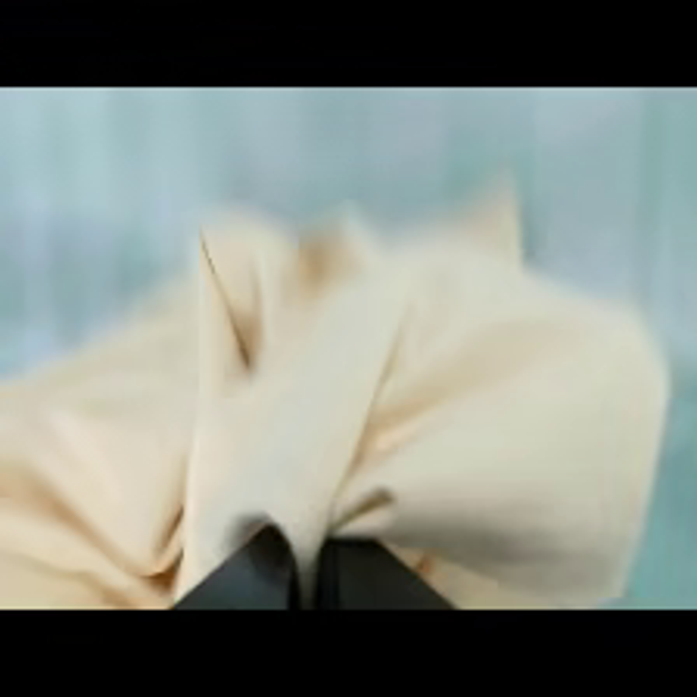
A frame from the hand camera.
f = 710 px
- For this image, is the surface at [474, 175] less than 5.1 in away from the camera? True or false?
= false
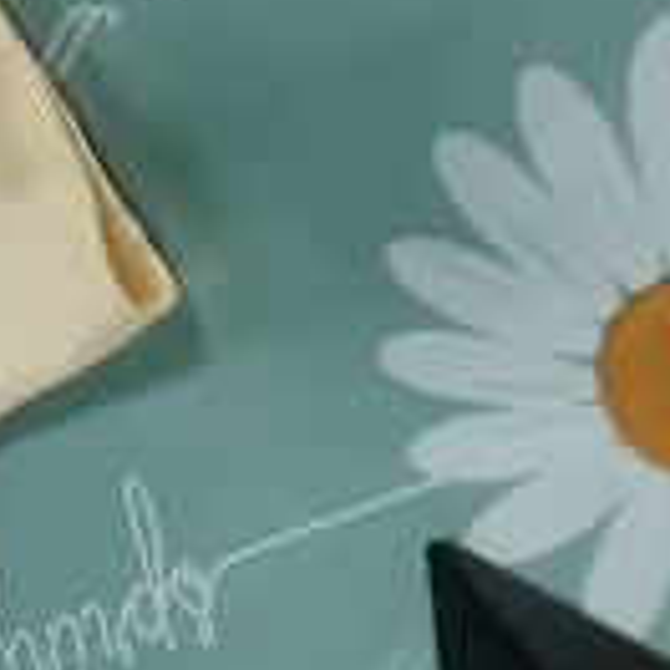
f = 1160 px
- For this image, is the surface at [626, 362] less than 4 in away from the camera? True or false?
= false
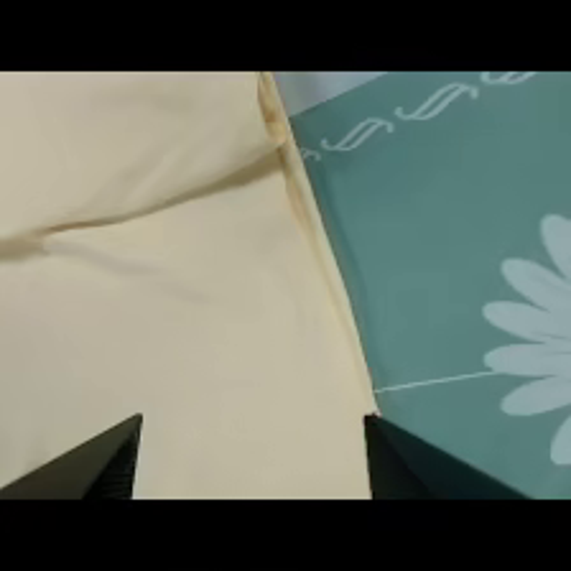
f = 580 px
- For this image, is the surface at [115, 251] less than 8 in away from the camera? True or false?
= false
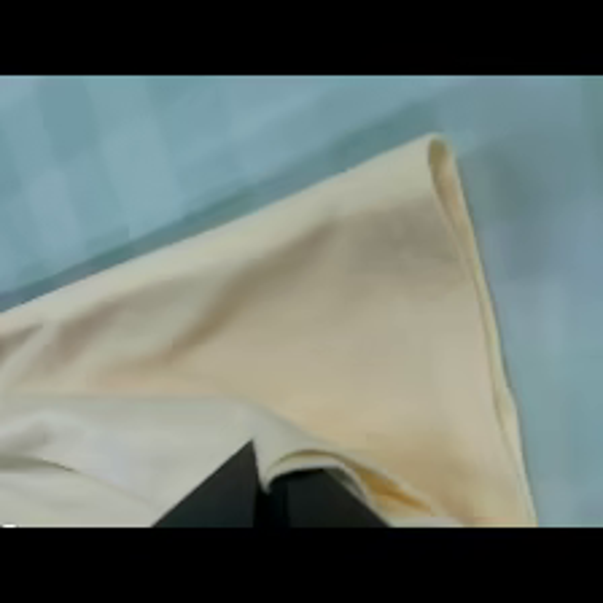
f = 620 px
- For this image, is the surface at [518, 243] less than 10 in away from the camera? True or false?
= true
